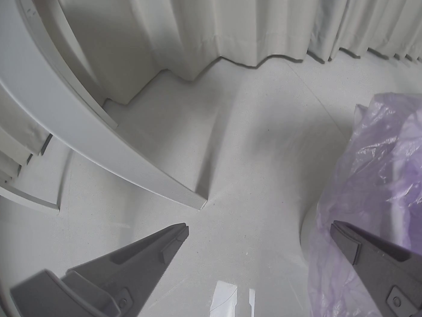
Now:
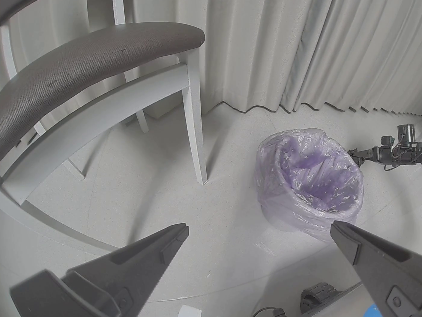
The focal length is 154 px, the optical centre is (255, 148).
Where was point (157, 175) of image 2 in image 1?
[131, 198]
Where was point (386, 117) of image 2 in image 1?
out of view
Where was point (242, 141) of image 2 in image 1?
[258, 115]
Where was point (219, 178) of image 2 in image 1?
[227, 192]
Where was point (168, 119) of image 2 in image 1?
[142, 101]
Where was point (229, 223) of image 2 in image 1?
[253, 274]
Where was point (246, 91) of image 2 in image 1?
[252, 31]
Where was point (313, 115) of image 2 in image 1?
[354, 65]
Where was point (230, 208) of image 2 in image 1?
[252, 248]
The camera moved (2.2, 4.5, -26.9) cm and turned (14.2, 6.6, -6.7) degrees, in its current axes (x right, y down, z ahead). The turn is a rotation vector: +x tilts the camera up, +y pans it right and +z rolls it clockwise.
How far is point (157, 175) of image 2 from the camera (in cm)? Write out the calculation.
Same point in image 1: (131, 198)
Lens distortion: too large to triangulate
Depth by eye: about 48.4 cm
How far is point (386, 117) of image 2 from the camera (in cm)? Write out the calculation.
Same point in image 1: out of view, so can't triangulate
Depth by eye: about 127.4 cm
